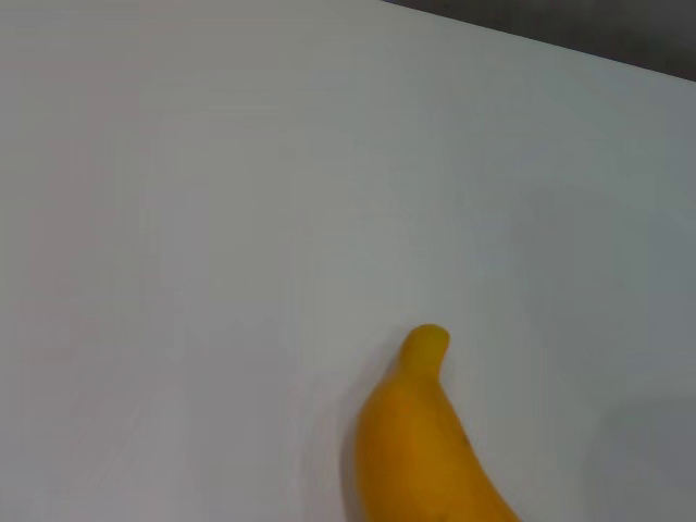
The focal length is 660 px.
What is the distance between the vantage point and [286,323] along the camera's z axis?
0.898ft

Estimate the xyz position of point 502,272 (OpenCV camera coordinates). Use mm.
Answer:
(80, 4, 329)

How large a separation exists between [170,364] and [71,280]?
0.168 feet

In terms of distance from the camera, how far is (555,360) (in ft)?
1.006

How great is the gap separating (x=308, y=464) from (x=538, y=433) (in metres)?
0.103

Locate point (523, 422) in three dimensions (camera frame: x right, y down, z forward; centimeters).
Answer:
(7.7, 6.7, 28.2)

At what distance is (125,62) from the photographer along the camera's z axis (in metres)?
0.334

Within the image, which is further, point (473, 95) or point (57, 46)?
point (473, 95)

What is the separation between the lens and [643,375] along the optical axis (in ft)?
1.043

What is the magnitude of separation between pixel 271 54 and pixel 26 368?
22.0 cm

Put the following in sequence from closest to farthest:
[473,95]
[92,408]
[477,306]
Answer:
[92,408]
[477,306]
[473,95]

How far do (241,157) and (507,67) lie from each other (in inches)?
8.49

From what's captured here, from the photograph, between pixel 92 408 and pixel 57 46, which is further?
pixel 57 46

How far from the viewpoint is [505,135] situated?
0.397 metres

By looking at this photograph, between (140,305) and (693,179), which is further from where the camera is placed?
(693,179)

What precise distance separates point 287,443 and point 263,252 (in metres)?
0.086

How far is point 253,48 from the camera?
1.222ft

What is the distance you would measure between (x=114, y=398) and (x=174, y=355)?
2.7cm

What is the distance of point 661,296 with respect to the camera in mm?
354

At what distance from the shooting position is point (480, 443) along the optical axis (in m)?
0.270

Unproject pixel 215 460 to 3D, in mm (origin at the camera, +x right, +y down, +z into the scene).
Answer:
(-44, 69, 233)

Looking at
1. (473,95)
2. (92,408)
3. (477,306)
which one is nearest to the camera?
(92,408)

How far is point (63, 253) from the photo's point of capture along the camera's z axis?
0.261 meters
